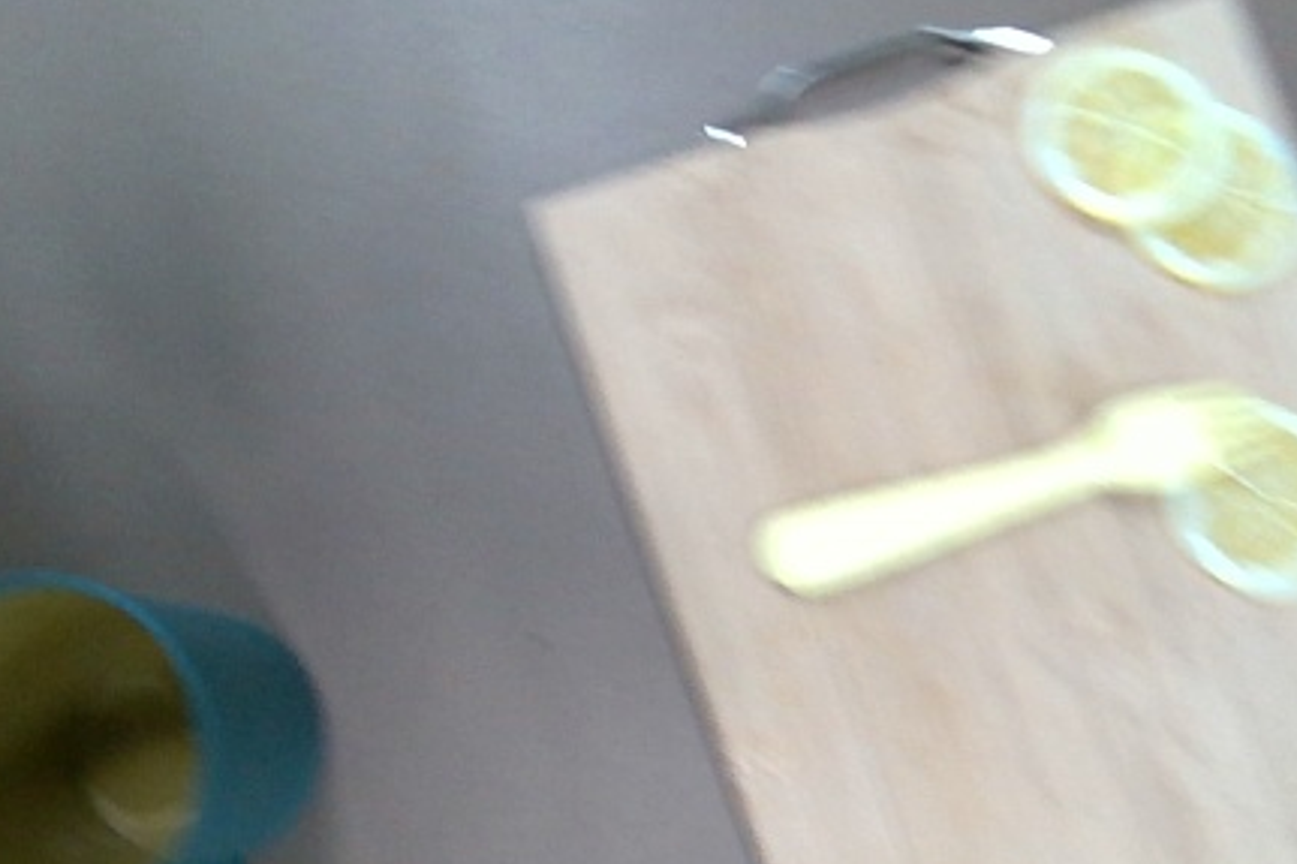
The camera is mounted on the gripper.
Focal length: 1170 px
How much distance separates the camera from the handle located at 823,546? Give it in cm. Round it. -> 34 centimeters
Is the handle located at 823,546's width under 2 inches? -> Yep
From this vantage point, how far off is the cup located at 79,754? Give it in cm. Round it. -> 34 centimeters
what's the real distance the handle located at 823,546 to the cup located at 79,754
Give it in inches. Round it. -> 9 inches
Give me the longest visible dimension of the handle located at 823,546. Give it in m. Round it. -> 0.11 meters
